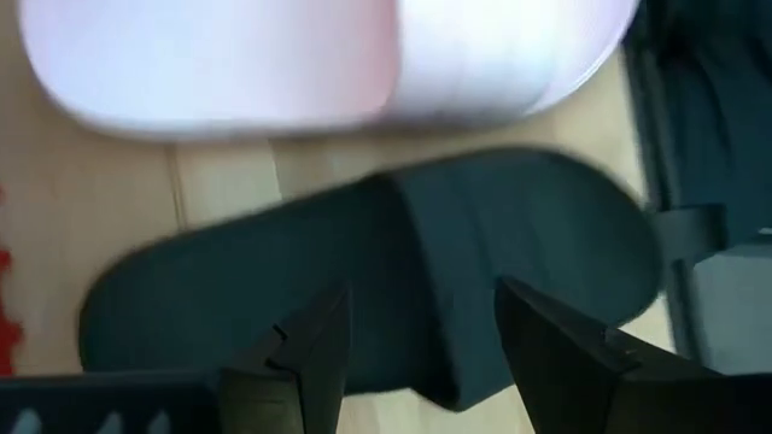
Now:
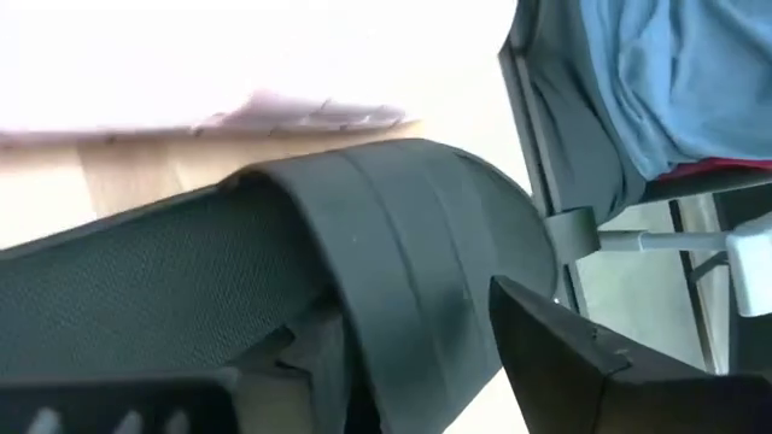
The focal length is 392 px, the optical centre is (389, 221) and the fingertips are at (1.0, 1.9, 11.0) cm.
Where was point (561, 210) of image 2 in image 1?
[679, 205]
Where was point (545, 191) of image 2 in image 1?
[661, 186]
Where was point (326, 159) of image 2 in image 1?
[434, 170]
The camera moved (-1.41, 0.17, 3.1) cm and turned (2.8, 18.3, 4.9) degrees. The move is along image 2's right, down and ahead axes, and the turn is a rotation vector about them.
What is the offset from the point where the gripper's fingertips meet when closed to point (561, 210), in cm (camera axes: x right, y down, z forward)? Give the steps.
In image 1: (679, 205)
Lens distortion: small
With the camera's turn undone = (679, 205) rotated by (-2.8, -18.3, -4.9) degrees = (516, 209)
Parallax in x = 516 − 561 = -45 px
Pixels from centre = 516 − 389 = 127 px
Depth = (focal length × move right − pixels from centre × move ahead) / parallax = (392 × (-1.41) − 127 × 3.1) / (-45) = (-552.72 − 393.7) / (-45) = -946.42 / (-45) = 21.0 cm
Right of the camera = (x − centre x) × depth / focal length = (561 − 389) × 21.0 / 392 = 9.2 cm
Down from the camera = (y − centre y) × depth / focal length = (210 − 221) × 21.0 / 392 = -0.6 cm
Offset = (right, down, depth) − fingertips = (9.2, -0.6, 21.0) − (1.0, 1.9, 11.0) = (8.2, -2.5, 10.0) cm
If I closed now, would that point be between the fingertips? no
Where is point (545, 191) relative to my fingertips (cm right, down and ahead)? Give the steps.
In image 1: (661, 186)
Lens distortion: small
With the camera's turn undone = (661, 186) rotated by (-2.8, -18.3, -4.9) degrees = (502, 194)
Parallax in x = 502 − 545 = -43 px
Pixels from centre = 502 − 389 = 113 px
Depth = (focal length × move right − pixels from centre × move ahead) / parallax = (392 × (-1.41) − 113 × 3.1) / (-43) = (-552.72 − 350.3) / (-43) = -903.02 / (-43) = 21.0 cm
Right of the camera = (x − centre x) × depth / focal length = (545 − 389) × 21.0 / 392 = 8.4 cm
Down from the camera = (y − centre y) × depth / focal length = (191 − 221) × 21.0 / 392 = -1.6 cm
Offset = (right, down, depth) − fingertips = (8.4, -1.6, 21.0) − (1.0, 1.9, 11.0) = (7.4, -3.5, 10.0) cm
If I closed now, would that point be between the fingertips? no
